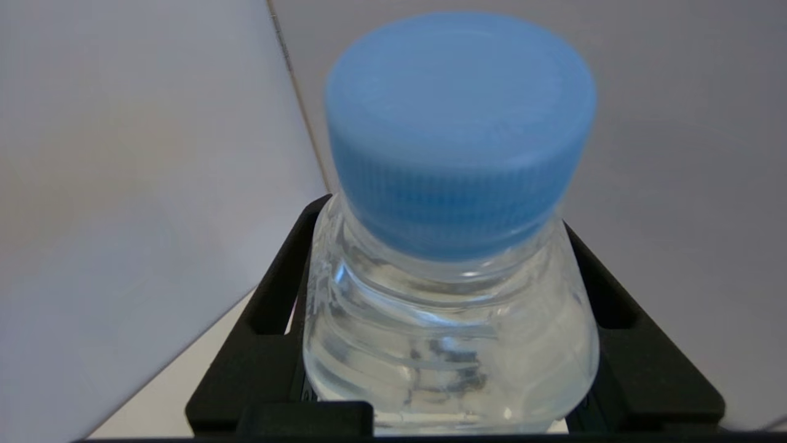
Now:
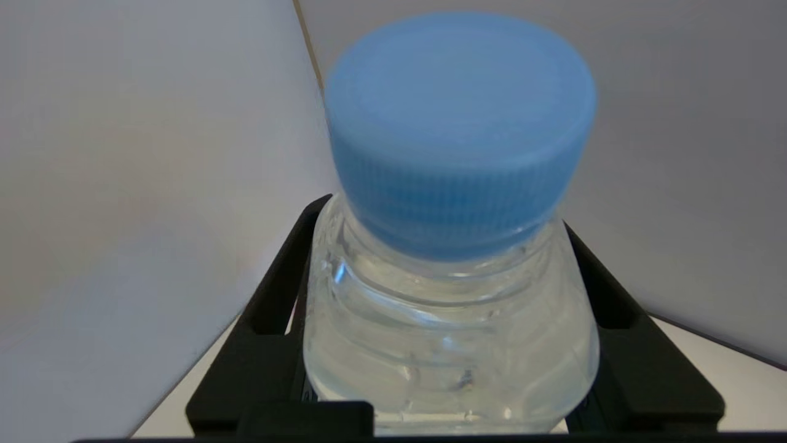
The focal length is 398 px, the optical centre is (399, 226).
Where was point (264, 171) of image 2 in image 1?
[257, 201]
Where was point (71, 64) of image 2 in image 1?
[129, 129]
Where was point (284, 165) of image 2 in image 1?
[274, 197]
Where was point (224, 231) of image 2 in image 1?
[222, 243]
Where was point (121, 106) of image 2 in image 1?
[157, 154]
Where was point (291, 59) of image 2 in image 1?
[283, 120]
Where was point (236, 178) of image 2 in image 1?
[234, 205]
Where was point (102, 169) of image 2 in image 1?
[139, 195]
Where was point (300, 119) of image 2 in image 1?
[289, 163]
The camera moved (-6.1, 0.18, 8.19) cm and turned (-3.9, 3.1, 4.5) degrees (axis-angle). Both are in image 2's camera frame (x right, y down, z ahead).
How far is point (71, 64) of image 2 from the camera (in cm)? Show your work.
Match in image 1: (129, 129)
Lens distortion: small
Corrected for the turn = (129, 129) rotated by (3.9, -3.1, -4.5) degrees = (83, 119)
Disparity in y = 119 - 64 = 55 px
Pixels from centre = 119 - 226 = -107 px
Depth = (focal length * move down - pixels from centre * move ahead) / disparity = (398 * 0.18 - (-107) * 8.19) / 55 = (71.64 - (-876.33)) / 55 = 947.97 / 55 = 17.2 cm
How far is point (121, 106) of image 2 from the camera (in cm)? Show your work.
Match in image 1: (157, 154)
Lens distortion: small
Corrected for the turn = (157, 154) rotated by (3.9, -3.1, -4.5) degrees = (117, 144)
Disparity in y = 144 - 106 = 38 px
Pixels from centre = 144 - 226 = -82 px
Depth = (focal length * move down - pixels from centre * move ahead) / disparity = (398 * 0.18 - (-82) * 8.19) / 38 = (71.64 - (-671.58)) / 38 = 743.22 / 38 = 19.6 cm
